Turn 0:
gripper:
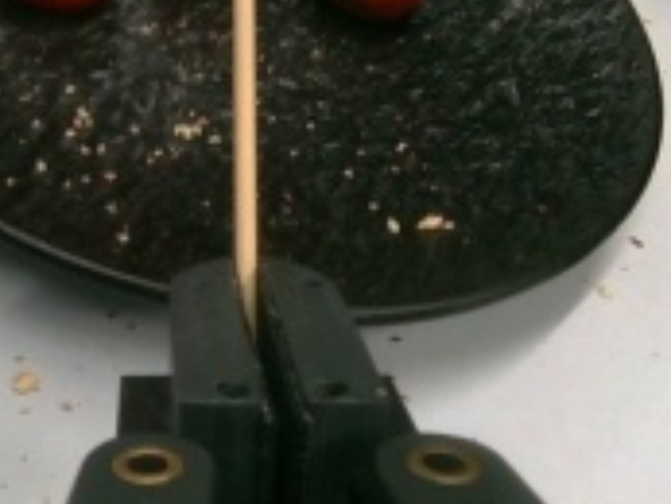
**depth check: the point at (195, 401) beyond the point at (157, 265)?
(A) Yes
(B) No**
(B) No

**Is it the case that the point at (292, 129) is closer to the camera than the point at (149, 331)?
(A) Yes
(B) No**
(B) No

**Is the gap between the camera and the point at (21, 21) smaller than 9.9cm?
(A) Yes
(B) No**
(B) No

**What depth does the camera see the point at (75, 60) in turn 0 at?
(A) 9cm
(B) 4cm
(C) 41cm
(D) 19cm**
(D) 19cm

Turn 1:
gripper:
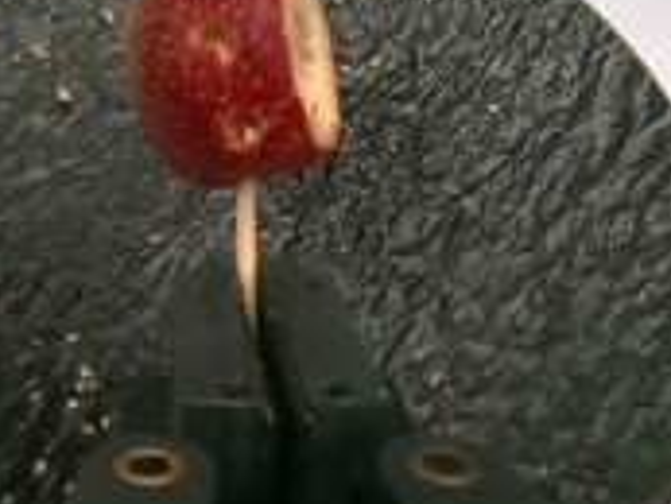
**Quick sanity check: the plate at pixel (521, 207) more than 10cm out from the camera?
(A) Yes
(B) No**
(A) Yes

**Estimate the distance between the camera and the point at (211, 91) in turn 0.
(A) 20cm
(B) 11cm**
(A) 20cm

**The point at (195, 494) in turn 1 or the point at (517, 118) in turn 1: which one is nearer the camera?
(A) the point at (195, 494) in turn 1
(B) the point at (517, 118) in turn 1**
(A) the point at (195, 494) in turn 1

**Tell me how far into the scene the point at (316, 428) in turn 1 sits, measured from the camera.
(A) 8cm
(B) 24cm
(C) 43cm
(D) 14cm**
(A) 8cm

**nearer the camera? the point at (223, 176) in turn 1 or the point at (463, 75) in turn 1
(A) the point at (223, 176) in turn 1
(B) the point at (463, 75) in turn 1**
(A) the point at (223, 176) in turn 1

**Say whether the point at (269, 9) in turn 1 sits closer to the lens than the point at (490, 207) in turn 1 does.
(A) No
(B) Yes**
(B) Yes

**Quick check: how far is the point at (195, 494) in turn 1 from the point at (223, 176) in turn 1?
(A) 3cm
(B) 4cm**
(B) 4cm

